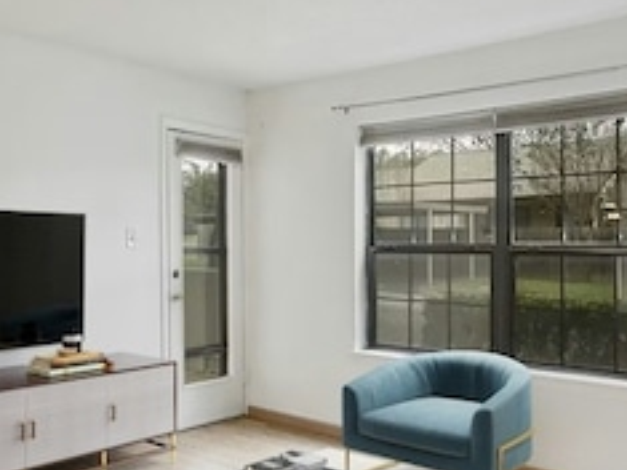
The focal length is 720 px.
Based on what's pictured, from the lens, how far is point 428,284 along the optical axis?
5214 millimetres

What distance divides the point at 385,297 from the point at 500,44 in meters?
1.85

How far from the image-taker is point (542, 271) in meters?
4.76

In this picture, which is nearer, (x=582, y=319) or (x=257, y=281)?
(x=582, y=319)

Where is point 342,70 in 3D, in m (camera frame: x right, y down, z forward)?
(0.16, -1.18, 5.42)

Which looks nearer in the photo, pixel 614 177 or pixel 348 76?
pixel 614 177

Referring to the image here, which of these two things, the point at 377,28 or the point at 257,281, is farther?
the point at 257,281

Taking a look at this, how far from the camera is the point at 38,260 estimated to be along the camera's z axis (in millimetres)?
4197

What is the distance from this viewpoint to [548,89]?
4.63 m

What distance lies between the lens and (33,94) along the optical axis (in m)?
4.32

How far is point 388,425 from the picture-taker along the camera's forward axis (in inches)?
158

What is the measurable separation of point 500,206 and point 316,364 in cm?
174

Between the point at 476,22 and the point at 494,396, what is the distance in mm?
2102

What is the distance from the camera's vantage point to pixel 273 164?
5.79 m

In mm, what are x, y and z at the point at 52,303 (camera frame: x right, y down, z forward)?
(-1644, 428, 4258)

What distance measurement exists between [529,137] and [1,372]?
353 centimetres

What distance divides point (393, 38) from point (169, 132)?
1.72 meters

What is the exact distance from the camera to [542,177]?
4.79 metres

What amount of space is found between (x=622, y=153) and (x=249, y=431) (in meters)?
3.08

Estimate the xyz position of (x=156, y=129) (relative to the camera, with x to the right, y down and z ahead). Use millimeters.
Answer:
(-1170, -759, 5148)

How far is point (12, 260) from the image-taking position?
4.04 metres
